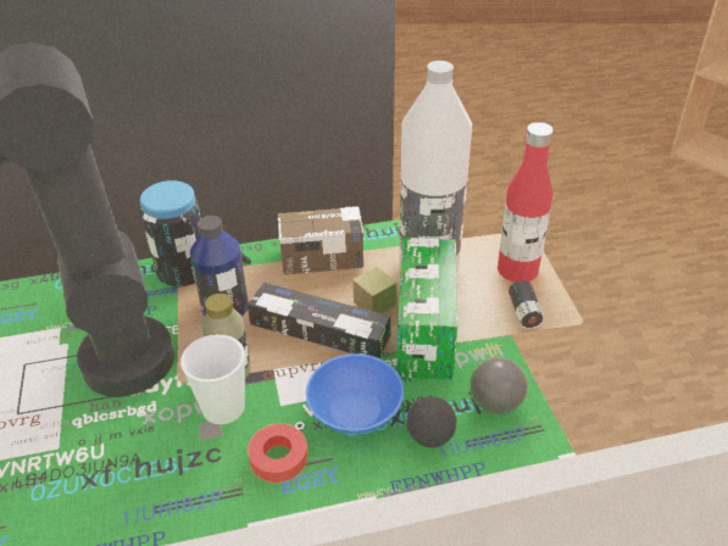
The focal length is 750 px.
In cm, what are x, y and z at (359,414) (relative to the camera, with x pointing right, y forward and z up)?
(-0.6, 88.3, -16.7)

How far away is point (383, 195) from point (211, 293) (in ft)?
2.24

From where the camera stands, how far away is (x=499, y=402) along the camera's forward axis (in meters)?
0.84

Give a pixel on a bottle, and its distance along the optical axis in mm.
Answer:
(434, 162), 922 mm

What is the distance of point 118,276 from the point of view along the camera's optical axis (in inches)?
31.80

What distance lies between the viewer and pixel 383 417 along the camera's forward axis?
87.1 cm

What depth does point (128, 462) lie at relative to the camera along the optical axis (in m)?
0.84

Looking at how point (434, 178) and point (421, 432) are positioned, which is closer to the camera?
point (421, 432)

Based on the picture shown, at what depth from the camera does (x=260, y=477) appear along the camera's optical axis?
0.82 metres

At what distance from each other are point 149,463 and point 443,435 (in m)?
0.33

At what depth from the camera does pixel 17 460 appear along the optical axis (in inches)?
33.34

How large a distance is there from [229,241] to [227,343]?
148 millimetres

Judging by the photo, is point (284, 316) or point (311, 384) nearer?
point (311, 384)

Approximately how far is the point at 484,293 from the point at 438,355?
0.593 ft

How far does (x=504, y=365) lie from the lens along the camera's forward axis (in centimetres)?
85.5

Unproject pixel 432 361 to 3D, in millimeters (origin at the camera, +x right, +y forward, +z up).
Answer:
(83, 905, -107)

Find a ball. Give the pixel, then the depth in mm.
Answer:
(432, 422), 816 mm

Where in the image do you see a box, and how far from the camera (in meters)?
(427,308), 0.886 meters

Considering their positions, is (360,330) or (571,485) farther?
(360,330)

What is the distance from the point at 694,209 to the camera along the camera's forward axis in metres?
2.41
